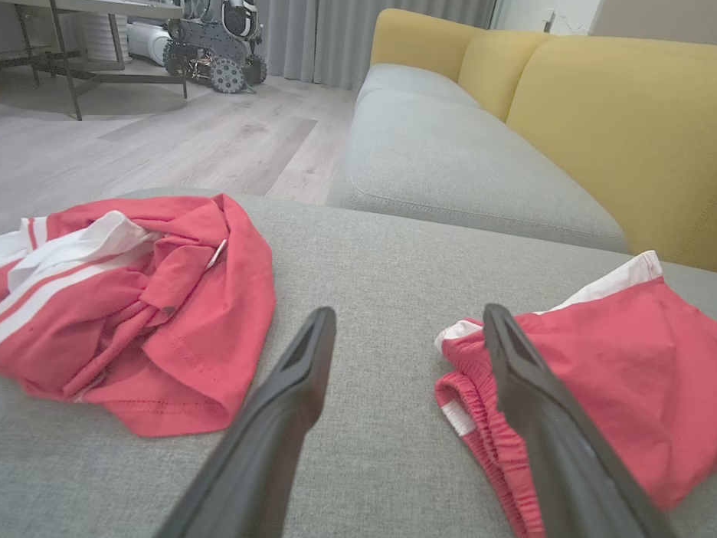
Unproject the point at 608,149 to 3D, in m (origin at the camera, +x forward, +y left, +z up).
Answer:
(0.802, -0.574, 0.277)

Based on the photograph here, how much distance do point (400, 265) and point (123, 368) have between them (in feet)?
0.72

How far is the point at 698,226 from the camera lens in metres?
0.56

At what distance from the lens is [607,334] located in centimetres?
25.8

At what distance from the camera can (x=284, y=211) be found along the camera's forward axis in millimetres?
436

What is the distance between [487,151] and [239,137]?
53.33 inches

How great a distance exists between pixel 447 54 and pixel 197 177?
6.367 feet

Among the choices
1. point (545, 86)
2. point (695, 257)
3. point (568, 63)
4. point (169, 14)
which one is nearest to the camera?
point (695, 257)

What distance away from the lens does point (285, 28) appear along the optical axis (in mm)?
3286

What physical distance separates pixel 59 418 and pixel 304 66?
3731 mm

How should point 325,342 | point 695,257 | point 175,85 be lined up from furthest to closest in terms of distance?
point 175,85, point 695,257, point 325,342

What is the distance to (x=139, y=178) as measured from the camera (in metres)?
1.32

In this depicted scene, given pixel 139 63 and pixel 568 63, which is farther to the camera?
pixel 139 63

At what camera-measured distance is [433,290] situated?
318mm

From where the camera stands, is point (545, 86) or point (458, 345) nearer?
point (458, 345)

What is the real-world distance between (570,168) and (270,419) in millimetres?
1096

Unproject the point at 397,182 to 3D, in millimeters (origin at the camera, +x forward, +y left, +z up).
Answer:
(640, -68, 146)

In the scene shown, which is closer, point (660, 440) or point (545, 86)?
point (660, 440)

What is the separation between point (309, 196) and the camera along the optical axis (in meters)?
1.39

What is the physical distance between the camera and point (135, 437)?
19.6cm

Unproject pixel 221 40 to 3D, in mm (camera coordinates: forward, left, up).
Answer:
(2590, 882, 1490)

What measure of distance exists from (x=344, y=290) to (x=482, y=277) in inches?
5.27

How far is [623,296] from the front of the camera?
312 mm
